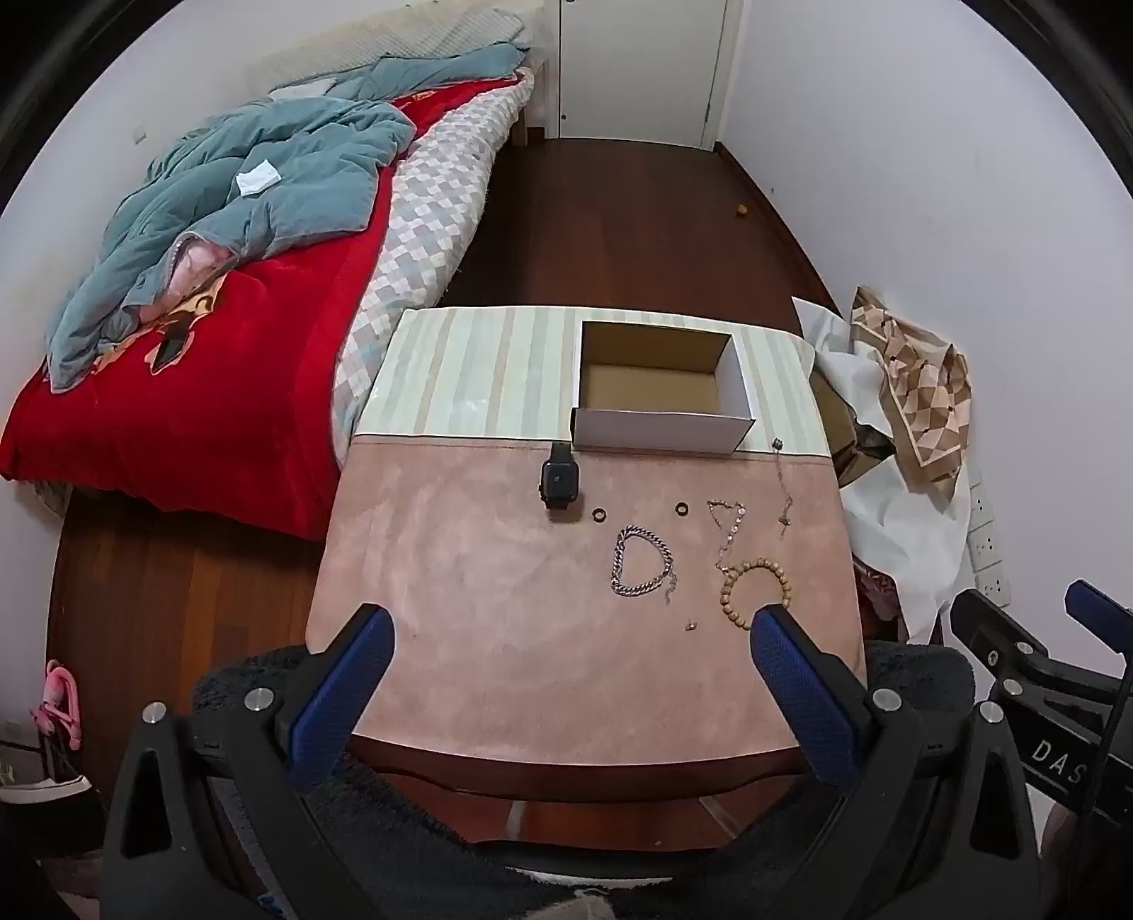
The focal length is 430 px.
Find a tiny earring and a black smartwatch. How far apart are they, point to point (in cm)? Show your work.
Tiny earring: at (691, 625), depth ~ 37.7 cm
Black smartwatch: at (560, 482), depth ~ 39.3 cm
Gap in the image plane ~ 18.0 cm
Depth gap = 39.3 - 37.7 = 1.6 cm
Total distance = sqrt(gap in the image plane**2 + depth gap**2) = sqrt(18.0**2 + 1.6**2) = 18.1 cm
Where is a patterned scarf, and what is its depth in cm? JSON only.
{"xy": [914, 397], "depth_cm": 72.3}
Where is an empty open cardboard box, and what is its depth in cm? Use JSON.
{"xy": [663, 432], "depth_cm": 42.8}
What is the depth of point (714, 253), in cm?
134.0
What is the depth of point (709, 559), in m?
0.409
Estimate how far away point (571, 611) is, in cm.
38.5
